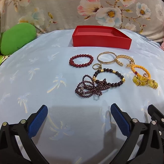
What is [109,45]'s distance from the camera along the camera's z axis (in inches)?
9.80

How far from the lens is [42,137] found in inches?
3.45

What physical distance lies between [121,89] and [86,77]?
0.08 meters

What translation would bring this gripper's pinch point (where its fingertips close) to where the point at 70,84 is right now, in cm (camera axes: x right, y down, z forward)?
(-1.8, -2.9, 2.7)

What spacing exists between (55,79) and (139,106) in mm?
185

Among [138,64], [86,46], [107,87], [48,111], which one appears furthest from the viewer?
[86,46]

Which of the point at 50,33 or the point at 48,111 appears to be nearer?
the point at 48,111

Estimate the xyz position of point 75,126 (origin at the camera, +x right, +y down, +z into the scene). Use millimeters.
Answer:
(-10, 67, 103)

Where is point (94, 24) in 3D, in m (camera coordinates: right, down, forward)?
(0.111, -0.466, 0.506)

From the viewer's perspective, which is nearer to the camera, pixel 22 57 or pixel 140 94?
pixel 140 94

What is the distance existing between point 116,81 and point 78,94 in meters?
0.09

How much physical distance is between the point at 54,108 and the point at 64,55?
6.84 inches

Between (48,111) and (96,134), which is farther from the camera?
(48,111)

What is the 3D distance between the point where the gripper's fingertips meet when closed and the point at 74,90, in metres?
0.03

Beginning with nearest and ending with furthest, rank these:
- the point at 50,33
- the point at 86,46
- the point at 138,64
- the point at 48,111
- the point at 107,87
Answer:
the point at 48,111, the point at 107,87, the point at 138,64, the point at 86,46, the point at 50,33

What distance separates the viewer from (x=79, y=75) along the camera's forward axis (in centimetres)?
17.3

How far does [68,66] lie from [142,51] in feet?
1.17

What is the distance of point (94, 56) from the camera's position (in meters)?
0.22

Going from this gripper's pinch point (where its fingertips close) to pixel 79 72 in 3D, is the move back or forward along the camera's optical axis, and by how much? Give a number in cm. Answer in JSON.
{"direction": "forward", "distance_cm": 4.9}

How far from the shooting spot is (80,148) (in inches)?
3.12

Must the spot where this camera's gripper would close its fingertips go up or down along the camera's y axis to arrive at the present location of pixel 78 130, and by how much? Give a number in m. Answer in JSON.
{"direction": "down", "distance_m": 0.038}

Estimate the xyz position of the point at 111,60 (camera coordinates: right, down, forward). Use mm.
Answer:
(84, -62, 206)

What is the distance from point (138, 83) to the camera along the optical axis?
14.4cm

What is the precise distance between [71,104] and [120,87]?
0.10 meters

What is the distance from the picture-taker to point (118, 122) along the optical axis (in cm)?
8.1

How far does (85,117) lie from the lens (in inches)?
4.42

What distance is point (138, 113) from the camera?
0.10 meters
